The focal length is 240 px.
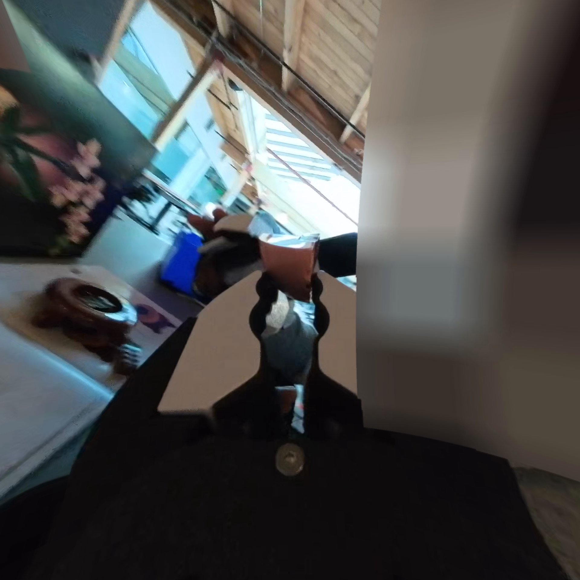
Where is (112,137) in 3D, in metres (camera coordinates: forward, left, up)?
(0.261, 0.190, 0.163)

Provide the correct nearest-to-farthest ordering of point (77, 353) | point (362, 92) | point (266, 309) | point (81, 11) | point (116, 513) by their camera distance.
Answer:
1. point (116, 513)
2. point (266, 309)
3. point (77, 353)
4. point (81, 11)
5. point (362, 92)

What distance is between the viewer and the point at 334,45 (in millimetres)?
3007

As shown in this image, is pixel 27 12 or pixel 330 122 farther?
pixel 330 122

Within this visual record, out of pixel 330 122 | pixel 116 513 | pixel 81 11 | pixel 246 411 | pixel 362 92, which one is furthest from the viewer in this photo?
pixel 330 122

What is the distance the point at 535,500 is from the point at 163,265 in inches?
23.35

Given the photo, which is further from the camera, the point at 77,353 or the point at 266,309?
the point at 77,353

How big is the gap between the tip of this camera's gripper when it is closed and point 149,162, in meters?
0.318

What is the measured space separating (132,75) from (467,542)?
20.386ft

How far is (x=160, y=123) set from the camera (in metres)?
4.030

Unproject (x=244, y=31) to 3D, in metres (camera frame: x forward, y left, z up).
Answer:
(3.602, 0.669, 3.830)

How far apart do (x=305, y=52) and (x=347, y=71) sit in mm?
713

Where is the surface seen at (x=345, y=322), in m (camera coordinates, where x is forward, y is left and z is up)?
(0.091, -0.021, -0.012)

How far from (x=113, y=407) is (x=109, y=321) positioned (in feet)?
0.668

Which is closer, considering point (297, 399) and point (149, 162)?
point (149, 162)

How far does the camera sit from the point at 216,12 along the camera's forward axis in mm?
3416

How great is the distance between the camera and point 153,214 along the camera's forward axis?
399.4cm

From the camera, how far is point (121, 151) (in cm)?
28.3

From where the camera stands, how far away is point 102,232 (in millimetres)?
503

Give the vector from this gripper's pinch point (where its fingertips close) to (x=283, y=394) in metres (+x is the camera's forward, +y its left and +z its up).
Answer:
(0.105, 0.007, -0.116)

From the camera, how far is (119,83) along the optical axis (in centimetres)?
413.6

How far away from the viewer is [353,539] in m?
0.040

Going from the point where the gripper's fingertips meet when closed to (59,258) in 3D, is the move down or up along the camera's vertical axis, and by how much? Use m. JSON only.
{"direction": "up", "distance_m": 0.032}

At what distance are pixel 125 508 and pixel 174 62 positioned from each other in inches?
246.11

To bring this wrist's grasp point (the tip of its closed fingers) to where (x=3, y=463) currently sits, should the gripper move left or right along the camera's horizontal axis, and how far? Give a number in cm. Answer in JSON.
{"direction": "left", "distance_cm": 14.2}

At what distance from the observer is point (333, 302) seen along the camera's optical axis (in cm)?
10.2

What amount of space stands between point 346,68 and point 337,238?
4105 millimetres
